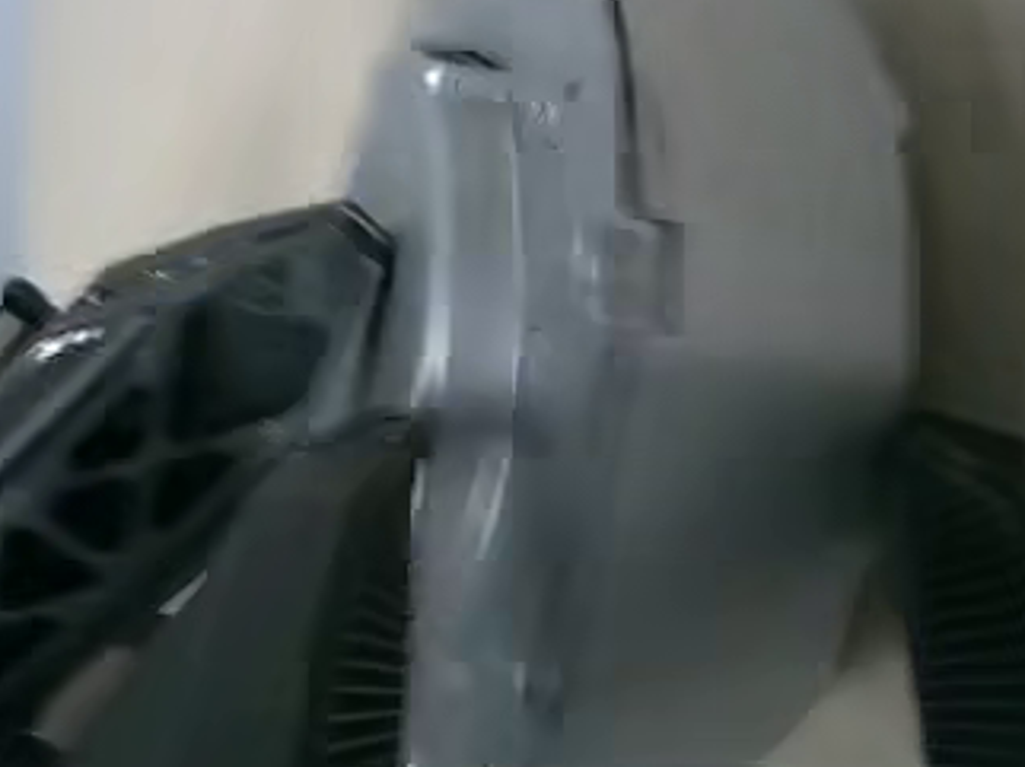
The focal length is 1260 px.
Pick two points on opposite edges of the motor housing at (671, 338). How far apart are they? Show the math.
Real size ≈ 4.2 cm
Endpoints: (395, 359), (916, 321)
Size in the image = √((916 − 395)² + (359 − 321)²) = 522 px
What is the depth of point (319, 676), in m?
0.065
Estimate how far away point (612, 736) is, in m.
0.098
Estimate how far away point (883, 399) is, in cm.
9.3
